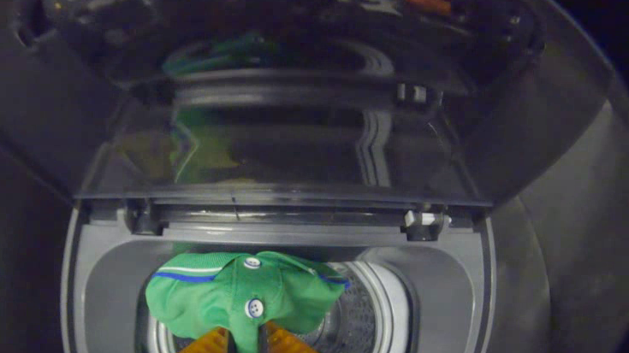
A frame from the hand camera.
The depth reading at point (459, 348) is 157 mm.
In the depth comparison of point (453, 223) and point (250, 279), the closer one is point (250, 279).
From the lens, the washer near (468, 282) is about 183 mm away.
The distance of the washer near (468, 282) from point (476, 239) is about 42 mm.
